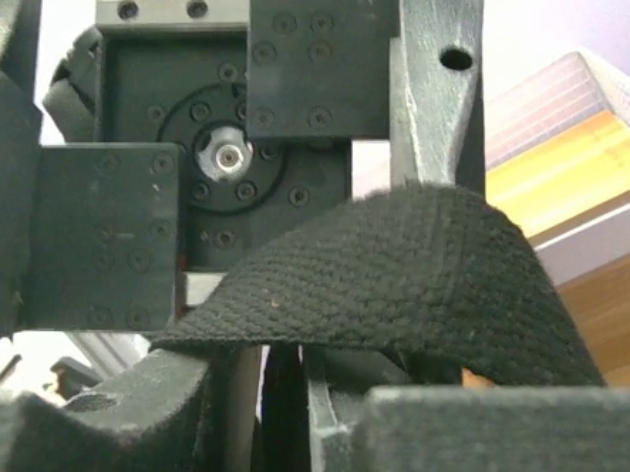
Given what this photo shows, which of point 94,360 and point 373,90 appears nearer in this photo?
point 373,90

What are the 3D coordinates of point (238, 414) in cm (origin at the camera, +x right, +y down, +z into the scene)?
(-1.2, 2.8, 9.8)

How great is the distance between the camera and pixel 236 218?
0.581 ft

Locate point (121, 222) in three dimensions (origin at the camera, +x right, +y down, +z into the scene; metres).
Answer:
(-0.051, -0.004, 0.161)

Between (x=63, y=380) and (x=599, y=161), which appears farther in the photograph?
(x=63, y=380)

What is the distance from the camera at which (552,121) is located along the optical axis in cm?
62.6

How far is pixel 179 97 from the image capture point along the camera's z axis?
0.182 meters

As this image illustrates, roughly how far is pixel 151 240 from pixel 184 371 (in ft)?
0.262

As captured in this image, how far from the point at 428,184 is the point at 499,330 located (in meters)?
0.029

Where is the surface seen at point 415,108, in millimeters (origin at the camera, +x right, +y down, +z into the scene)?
(20, -26, 125)

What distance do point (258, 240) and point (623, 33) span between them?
0.553 meters

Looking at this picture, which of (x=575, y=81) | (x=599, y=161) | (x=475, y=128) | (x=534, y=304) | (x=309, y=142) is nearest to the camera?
(x=534, y=304)

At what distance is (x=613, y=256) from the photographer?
679 mm

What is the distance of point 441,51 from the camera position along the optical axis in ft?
0.452

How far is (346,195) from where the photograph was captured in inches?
6.90

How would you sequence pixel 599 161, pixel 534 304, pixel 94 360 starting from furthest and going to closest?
pixel 94 360, pixel 599 161, pixel 534 304

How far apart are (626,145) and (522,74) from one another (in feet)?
0.486

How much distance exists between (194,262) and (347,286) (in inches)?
3.79

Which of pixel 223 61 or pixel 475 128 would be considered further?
pixel 223 61

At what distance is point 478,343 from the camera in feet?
0.262

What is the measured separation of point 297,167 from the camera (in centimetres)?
17.7

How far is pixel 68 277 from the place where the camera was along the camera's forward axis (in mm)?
159

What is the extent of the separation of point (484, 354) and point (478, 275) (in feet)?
0.037
